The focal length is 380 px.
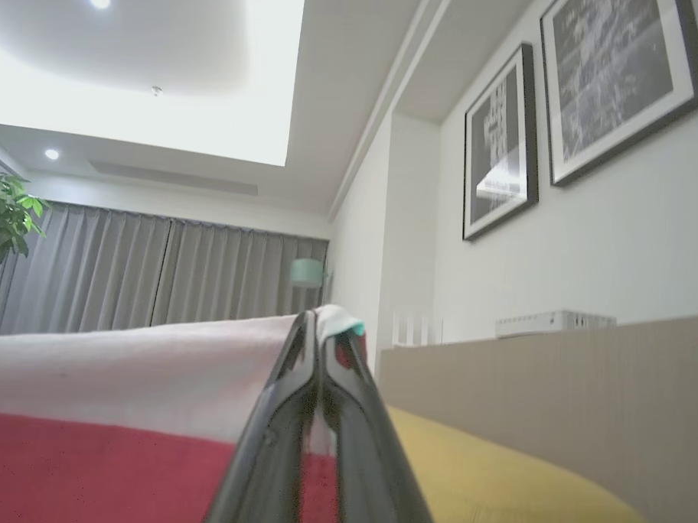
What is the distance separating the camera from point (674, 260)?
805mm

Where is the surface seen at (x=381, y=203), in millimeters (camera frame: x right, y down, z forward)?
(166, -300, 2044)

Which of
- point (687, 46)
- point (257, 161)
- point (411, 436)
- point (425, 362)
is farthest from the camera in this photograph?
point (257, 161)

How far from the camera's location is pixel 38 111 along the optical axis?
265.0 cm

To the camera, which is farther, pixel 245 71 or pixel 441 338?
pixel 245 71

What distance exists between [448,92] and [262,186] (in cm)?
206.9

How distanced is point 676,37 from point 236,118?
2.38 metres

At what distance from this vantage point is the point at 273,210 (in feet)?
12.70

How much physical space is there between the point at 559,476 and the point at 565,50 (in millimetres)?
1176

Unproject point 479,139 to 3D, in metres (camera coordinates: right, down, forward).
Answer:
(0.518, -0.485, 1.606)

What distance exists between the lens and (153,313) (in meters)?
3.35

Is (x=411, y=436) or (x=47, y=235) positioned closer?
(x=411, y=436)

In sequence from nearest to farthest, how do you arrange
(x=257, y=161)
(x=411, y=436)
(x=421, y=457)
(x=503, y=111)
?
(x=421, y=457) < (x=411, y=436) < (x=503, y=111) < (x=257, y=161)

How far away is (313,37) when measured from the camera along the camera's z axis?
6.427 feet

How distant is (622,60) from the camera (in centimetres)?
97.0

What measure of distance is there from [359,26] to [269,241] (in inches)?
91.15

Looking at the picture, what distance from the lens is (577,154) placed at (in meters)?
1.07

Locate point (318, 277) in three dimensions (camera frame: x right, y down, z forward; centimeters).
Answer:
(-26.4, 14.5, 324.3)

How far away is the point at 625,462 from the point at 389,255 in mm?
1397

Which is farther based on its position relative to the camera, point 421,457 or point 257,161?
point 257,161

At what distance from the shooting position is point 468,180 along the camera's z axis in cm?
164.1

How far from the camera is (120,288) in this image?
3342 mm

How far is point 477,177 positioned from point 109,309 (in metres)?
3.28
